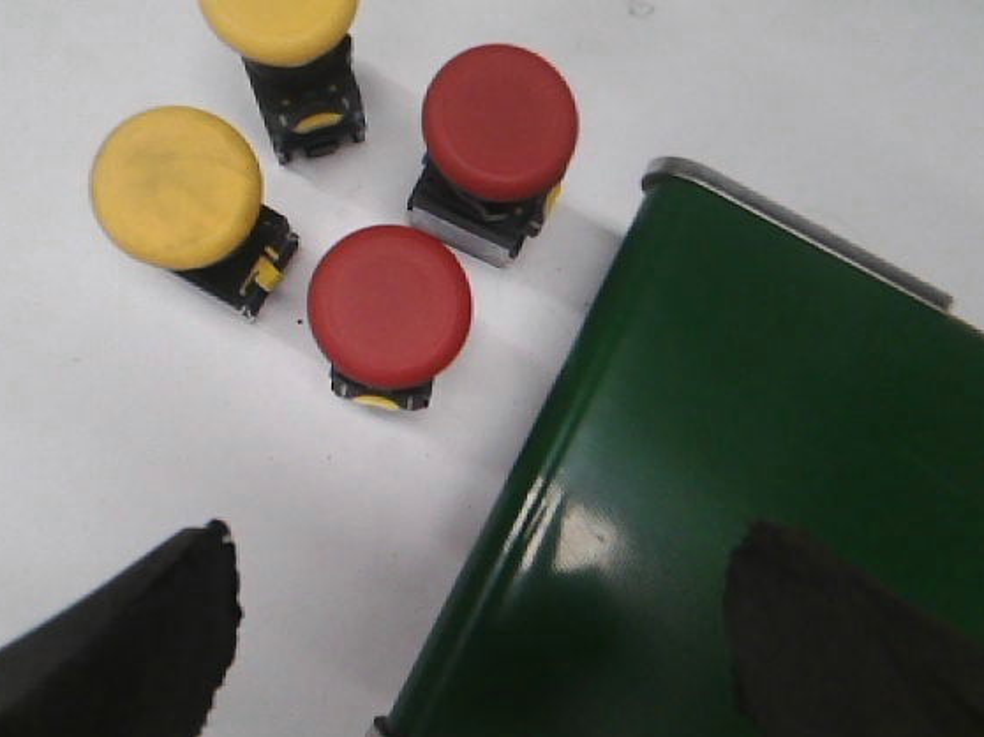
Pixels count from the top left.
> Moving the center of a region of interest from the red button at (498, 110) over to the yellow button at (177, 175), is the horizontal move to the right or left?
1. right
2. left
2
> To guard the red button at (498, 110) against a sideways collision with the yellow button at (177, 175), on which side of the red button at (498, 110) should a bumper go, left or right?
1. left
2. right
1
